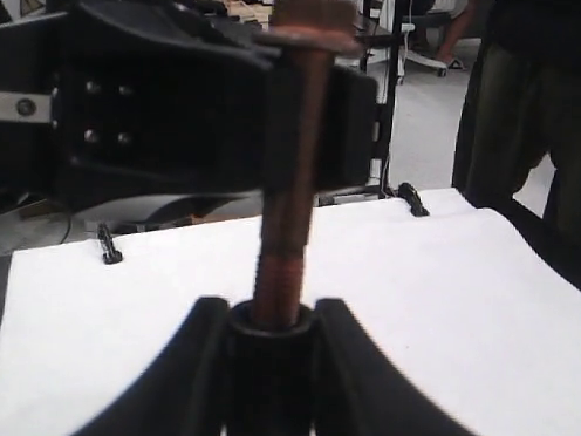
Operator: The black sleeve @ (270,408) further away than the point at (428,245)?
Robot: No.
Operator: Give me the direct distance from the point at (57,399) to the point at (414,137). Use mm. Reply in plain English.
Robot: About 2593 mm apart.
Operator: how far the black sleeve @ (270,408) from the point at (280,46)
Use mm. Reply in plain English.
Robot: Around 64 mm, point to point.
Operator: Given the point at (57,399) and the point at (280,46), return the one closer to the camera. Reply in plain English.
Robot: The point at (280,46) is in front.
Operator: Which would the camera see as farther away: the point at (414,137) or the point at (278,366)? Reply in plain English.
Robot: The more distant is the point at (414,137).
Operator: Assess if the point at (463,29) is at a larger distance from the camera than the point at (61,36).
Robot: Yes.
